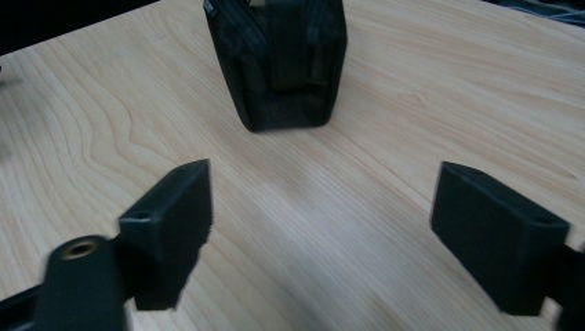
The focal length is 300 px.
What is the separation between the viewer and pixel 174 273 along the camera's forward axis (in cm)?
7.1

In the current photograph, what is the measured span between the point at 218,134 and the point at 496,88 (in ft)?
0.671

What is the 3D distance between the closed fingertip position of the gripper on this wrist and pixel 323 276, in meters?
0.052

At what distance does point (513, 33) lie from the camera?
27.0 centimetres

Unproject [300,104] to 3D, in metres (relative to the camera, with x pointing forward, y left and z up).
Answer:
(0.181, -0.005, 0.037)

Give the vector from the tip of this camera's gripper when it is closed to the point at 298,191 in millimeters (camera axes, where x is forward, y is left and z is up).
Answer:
(57, 5, -8)

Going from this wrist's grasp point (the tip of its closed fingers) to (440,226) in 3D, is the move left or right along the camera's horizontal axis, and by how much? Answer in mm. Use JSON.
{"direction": "right", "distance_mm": 37}

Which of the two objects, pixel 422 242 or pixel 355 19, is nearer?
pixel 422 242

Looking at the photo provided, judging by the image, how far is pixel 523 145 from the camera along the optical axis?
0.603 feet

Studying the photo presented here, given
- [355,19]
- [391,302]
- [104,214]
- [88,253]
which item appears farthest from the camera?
[355,19]

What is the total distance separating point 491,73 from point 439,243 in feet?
0.534

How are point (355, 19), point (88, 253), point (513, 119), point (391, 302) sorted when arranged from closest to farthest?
point (88, 253) → point (391, 302) → point (513, 119) → point (355, 19)

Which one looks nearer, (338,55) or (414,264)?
(414,264)

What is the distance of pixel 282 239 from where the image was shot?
0.151 m

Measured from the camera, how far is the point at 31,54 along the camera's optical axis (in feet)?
0.934

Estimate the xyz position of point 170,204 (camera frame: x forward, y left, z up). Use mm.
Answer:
(69, 28, -9)

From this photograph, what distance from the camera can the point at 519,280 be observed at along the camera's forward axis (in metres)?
0.066

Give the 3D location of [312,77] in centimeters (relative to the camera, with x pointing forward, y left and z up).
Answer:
(16.8, -1.1, 4.9)

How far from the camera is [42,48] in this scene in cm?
29.0

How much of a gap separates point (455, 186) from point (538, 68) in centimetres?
22.6

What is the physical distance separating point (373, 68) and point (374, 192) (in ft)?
0.405

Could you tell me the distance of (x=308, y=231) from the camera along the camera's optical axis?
6.04 inches

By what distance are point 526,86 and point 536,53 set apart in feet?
0.175

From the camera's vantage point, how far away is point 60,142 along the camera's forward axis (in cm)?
20.3

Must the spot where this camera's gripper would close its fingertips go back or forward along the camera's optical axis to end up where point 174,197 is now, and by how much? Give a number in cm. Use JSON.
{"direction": "back", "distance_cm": 4.0}

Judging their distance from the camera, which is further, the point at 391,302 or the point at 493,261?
the point at 391,302

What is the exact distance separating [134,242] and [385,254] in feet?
0.377
